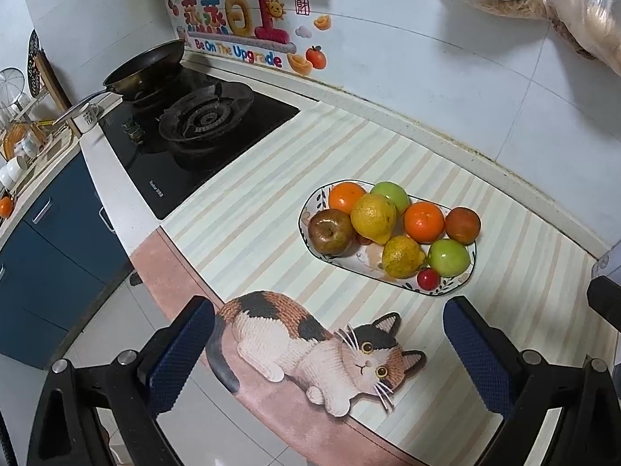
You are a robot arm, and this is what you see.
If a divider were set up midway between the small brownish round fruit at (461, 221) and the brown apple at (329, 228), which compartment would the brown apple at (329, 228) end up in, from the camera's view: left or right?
left
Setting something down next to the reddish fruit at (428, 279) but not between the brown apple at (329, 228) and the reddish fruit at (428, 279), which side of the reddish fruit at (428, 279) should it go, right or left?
right
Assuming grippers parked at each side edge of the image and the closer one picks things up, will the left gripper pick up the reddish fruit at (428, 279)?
no
